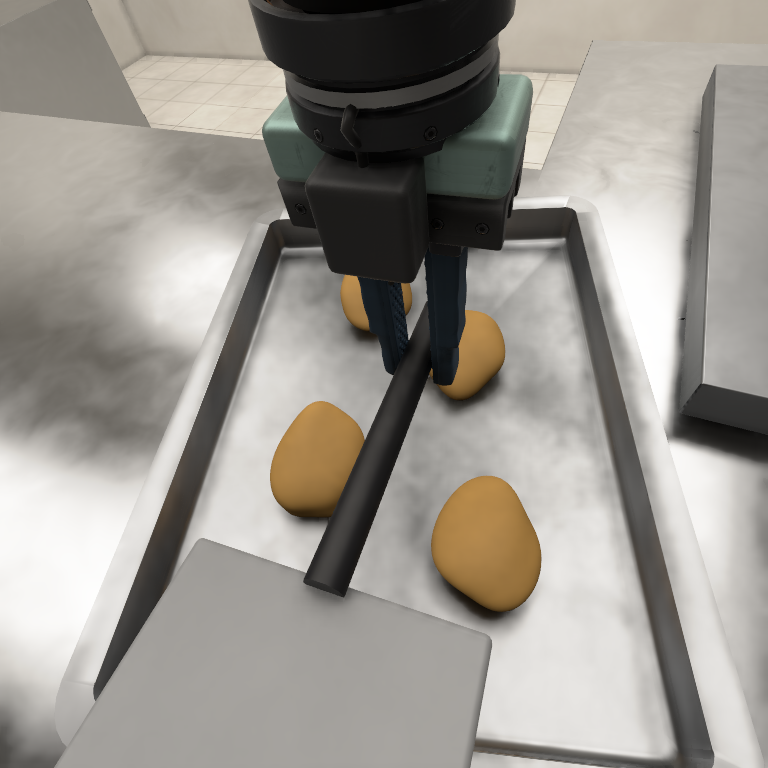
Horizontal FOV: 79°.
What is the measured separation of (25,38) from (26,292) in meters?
2.488

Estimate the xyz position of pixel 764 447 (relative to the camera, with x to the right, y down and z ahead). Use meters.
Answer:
(0.276, 0.046, 0.334)

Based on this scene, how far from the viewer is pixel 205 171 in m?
0.661

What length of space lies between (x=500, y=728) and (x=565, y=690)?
4.2 centimetres

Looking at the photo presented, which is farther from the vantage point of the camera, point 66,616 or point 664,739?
point 66,616

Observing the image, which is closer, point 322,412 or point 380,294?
point 380,294

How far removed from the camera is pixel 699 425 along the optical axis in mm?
350

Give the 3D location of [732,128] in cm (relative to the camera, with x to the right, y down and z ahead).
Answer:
(38.4, -28.1, 50.7)

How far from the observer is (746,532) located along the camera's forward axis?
0.302 m

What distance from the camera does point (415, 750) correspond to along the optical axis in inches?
5.69

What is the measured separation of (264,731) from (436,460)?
0.732ft

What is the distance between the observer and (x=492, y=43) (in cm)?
12.1

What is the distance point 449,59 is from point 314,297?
0.377 m

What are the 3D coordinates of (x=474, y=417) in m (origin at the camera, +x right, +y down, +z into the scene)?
(0.073, 0.027, 0.372)

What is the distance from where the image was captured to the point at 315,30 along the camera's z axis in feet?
0.340

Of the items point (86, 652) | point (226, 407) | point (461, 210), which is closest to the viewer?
point (461, 210)

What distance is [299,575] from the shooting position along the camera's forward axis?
186 mm

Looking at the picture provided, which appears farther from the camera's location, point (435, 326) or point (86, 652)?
point (86, 652)

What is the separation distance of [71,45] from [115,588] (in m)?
3.046

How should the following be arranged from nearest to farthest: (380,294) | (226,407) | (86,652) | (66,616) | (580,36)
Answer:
(380,294), (86,652), (66,616), (226,407), (580,36)

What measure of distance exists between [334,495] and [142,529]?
0.421ft

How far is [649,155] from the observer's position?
0.564m

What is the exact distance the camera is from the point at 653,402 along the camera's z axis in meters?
0.320
